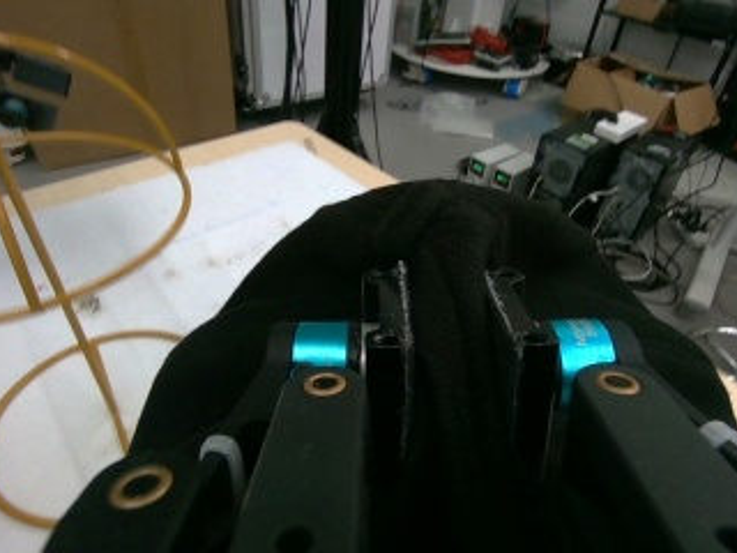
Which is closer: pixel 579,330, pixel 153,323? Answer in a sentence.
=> Of pixel 579,330 and pixel 153,323, the lower depth value goes to pixel 579,330.
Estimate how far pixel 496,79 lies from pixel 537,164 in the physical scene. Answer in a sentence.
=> Pixel 537,164 and pixel 496,79 are 169 cm apart.
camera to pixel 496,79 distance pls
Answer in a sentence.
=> The camera is separated from pixel 496,79 by 307 cm.
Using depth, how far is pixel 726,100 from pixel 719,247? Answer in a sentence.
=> From pixel 726,100 to pixel 719,247 it is 118 cm.
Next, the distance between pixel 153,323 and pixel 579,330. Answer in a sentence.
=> Measured point to point, pixel 153,323 and pixel 579,330 are 41 cm apart.
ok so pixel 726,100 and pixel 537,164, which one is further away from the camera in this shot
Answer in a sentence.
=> Between pixel 726,100 and pixel 537,164, the more distant from the lens is pixel 726,100.
